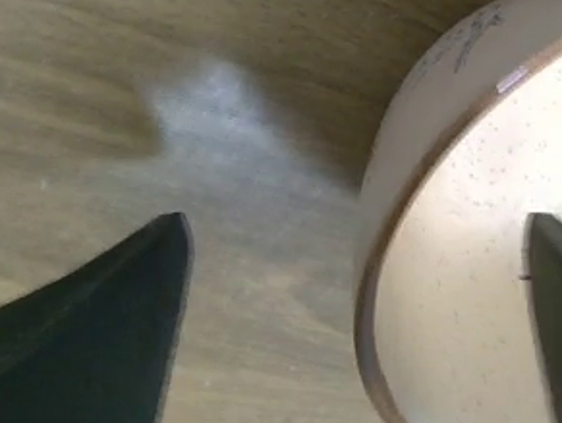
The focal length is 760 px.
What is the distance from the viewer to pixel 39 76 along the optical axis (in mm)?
155

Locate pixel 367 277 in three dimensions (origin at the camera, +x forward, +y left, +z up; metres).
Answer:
(0.120, -0.014, -0.010)

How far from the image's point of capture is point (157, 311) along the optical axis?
13.2 cm

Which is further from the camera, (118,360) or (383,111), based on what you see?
(383,111)

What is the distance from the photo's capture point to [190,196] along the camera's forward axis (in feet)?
0.587

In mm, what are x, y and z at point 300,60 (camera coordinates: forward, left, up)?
(165, -4, 33)

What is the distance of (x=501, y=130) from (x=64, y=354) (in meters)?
0.117

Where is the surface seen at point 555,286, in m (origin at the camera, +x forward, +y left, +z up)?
(0.116, -0.043, -0.012)

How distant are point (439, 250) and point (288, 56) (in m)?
0.060

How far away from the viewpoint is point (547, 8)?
0.374ft

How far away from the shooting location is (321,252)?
0.649ft

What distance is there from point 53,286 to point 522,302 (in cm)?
11.9

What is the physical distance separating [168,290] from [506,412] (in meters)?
0.080

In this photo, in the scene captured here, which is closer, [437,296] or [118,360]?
[118,360]

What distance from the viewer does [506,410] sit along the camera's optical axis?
6.53 inches

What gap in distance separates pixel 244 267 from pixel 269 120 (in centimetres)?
4.2

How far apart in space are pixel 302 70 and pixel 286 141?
18mm

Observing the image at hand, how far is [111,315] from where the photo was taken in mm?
111

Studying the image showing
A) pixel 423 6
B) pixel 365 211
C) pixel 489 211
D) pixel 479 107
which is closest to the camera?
pixel 479 107

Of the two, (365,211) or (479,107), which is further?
(365,211)

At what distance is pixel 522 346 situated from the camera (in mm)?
178

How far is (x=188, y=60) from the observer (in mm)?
159

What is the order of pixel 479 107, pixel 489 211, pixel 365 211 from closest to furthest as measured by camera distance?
pixel 479 107 < pixel 365 211 < pixel 489 211
